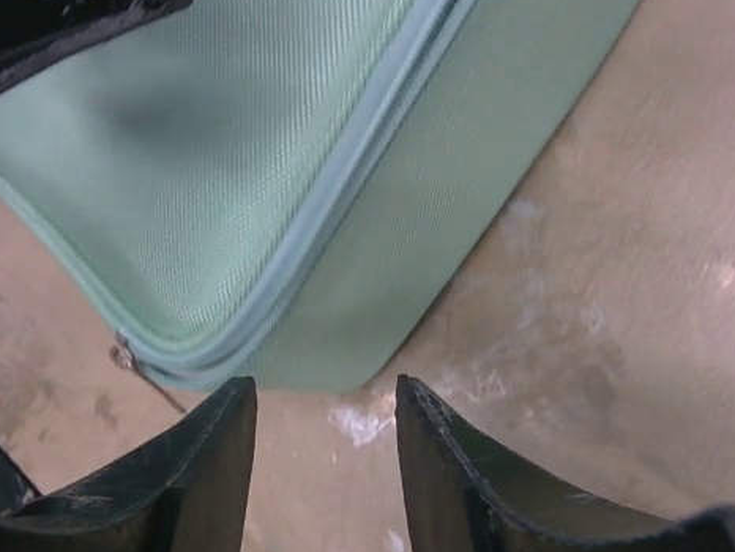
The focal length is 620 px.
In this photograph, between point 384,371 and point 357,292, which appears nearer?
point 357,292

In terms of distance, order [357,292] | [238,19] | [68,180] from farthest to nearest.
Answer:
1. [68,180]
2. [357,292]
3. [238,19]

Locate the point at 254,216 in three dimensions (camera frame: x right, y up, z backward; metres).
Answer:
(-0.031, 0.016, -0.168)

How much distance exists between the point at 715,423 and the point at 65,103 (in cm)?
23.2

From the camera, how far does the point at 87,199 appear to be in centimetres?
20.4

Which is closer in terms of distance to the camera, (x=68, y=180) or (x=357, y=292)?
(x=357, y=292)

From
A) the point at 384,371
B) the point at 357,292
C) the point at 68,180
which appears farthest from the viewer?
the point at 384,371

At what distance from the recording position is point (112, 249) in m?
0.195

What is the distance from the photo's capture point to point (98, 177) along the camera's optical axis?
199mm

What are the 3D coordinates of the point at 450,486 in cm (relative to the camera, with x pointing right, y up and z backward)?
(1.1, -2.8, -8.2)

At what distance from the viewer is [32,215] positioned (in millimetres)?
228

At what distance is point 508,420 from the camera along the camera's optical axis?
21.6cm

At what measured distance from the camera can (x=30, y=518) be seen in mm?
59

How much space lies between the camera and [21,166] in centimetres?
23.3

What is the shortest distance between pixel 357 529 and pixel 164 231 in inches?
5.43

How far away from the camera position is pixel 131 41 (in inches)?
7.48

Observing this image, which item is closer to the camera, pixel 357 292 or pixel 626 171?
pixel 357 292

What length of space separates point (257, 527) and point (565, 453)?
134 millimetres

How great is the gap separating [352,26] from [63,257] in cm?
13.4

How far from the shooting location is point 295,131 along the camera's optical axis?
0.531ft

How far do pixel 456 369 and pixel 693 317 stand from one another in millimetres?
78

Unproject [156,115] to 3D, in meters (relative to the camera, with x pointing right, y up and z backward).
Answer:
(-0.062, 0.047, -0.183)
